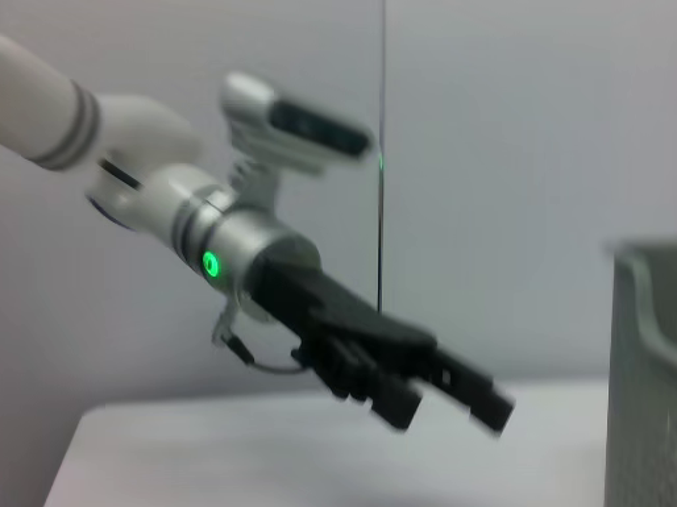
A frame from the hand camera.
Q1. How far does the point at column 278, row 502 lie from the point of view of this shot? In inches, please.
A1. 22.8

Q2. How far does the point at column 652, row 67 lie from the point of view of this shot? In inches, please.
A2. 31.9

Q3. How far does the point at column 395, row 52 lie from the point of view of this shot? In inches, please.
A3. 31.3

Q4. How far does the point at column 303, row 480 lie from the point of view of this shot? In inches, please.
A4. 24.1

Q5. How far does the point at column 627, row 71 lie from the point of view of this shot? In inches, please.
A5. 31.9

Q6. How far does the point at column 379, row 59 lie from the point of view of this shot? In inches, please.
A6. 31.4

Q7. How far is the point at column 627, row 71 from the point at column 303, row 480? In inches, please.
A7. 20.5

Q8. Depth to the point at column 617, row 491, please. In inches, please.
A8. 18.3

